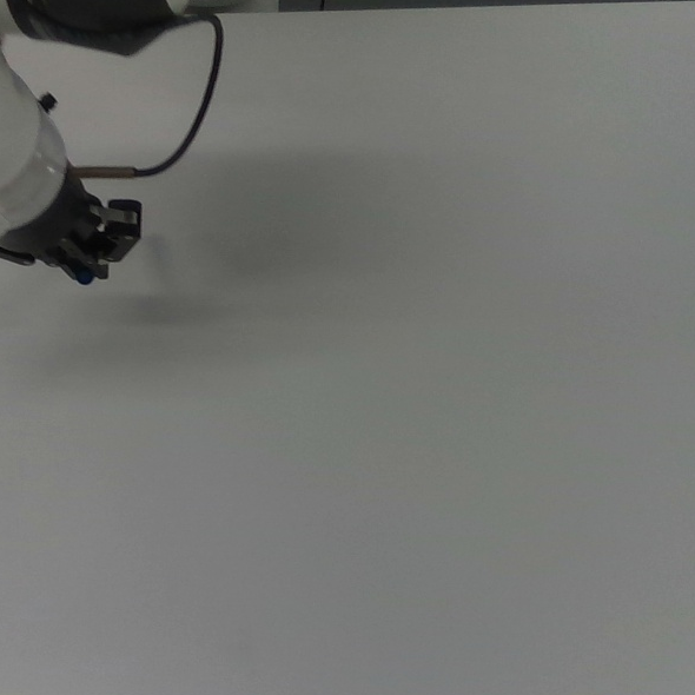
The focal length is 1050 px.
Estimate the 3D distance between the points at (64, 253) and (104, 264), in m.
0.031
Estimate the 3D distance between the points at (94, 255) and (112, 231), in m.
0.043
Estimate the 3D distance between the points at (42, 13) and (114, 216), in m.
0.197
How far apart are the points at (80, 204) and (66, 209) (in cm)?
2.0
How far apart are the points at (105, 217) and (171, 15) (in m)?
0.196
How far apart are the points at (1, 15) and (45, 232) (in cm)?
15.6
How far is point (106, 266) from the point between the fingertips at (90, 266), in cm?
2.6
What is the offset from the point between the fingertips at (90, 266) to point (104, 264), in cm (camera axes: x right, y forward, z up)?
1.6, -2.8, -0.2
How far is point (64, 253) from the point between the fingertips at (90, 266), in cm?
3.8
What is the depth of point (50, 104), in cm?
64.6
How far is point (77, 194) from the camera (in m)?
0.693
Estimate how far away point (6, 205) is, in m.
0.619
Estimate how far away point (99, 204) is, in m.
0.730
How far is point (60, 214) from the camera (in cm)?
67.8
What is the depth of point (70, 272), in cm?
81.6
